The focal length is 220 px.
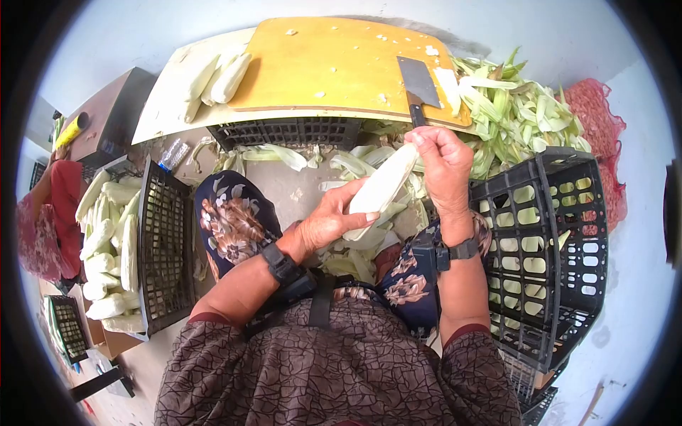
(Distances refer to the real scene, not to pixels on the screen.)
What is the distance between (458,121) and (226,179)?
51.3 centimetres

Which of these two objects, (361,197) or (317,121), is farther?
(317,121)

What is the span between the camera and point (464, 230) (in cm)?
25.5

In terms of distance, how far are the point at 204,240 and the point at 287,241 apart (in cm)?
13.3

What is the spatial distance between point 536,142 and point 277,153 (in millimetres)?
847

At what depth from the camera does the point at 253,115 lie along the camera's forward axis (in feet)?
1.325

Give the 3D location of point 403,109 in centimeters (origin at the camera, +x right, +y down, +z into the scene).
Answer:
(12.1, -23.1, 43.4)

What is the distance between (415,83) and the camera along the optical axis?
0.451 meters

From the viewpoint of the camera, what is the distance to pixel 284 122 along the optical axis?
56.3cm

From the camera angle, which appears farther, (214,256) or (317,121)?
(317,121)

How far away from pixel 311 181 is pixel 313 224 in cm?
43.6

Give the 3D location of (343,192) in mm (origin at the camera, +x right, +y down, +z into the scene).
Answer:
(-8, -30, 312)

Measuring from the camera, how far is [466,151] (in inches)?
8.90

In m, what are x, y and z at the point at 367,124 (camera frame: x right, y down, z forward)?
(0.064, -0.312, 0.724)

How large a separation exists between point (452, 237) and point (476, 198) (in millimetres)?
265

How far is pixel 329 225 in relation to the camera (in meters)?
0.285

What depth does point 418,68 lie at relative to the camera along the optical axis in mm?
472

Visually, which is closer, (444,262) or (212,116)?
(444,262)

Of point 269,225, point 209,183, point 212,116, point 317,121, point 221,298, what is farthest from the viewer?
point 317,121

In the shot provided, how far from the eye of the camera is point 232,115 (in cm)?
39.2

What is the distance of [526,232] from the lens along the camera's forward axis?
12.07 inches

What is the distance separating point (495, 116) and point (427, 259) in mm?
420

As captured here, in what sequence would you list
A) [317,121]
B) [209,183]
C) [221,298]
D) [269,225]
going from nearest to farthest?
[221,298] → [209,183] → [269,225] → [317,121]
